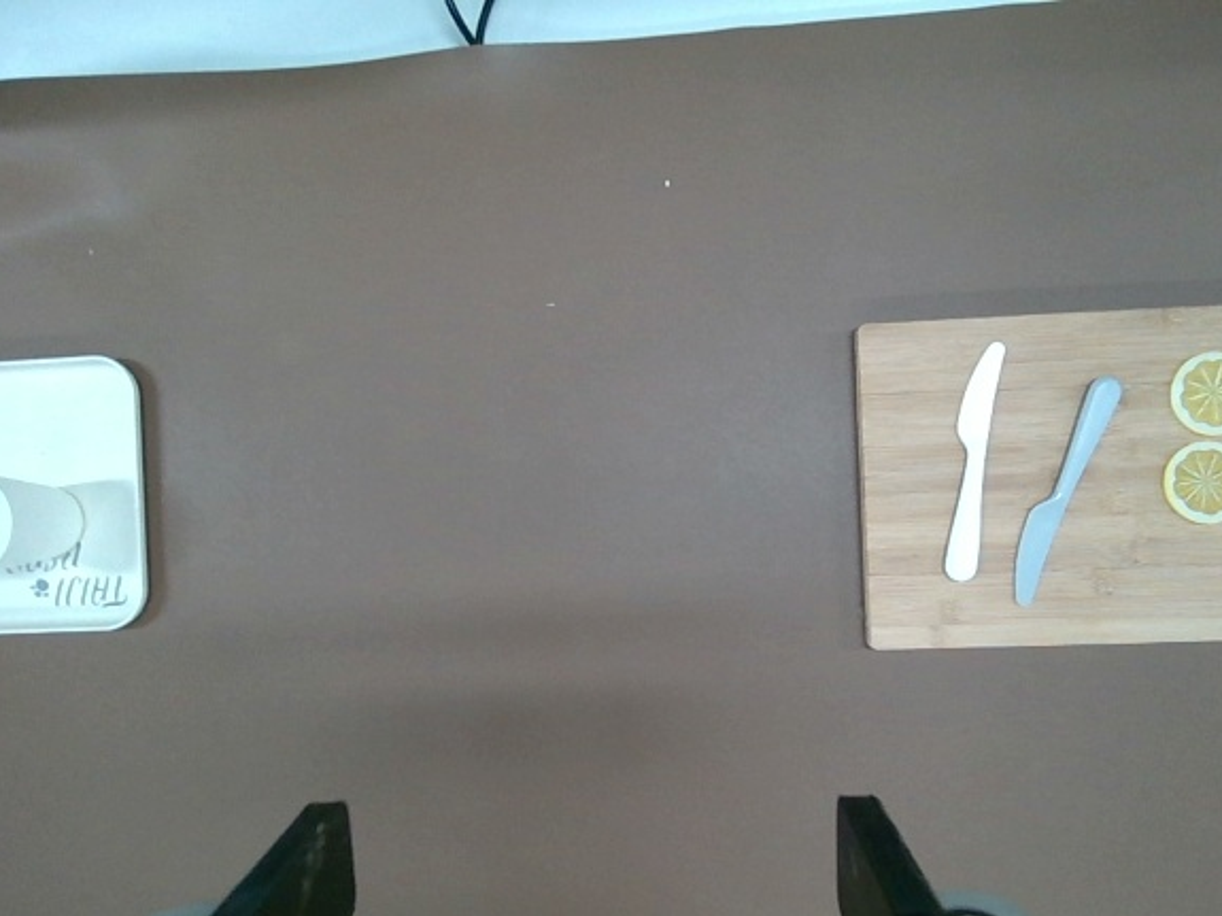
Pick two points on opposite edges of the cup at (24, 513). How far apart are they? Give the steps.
Real size ≈ 6.4 cm
Edges: (24, 481), (24, 566)
Size in pixels = 566 - 481 = 85 px
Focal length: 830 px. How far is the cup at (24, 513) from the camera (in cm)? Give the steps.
Depth = focal length × real size / size in pixels = 830 × 6.4 / 85 = 62.5 cm
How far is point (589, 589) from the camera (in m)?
0.632
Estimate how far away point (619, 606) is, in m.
0.630
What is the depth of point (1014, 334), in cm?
59.0
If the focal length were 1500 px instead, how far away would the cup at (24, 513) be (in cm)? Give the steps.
Depth = focal length × real size / size in pixels = 1500 × 6.4 / 85 = 112.9 cm
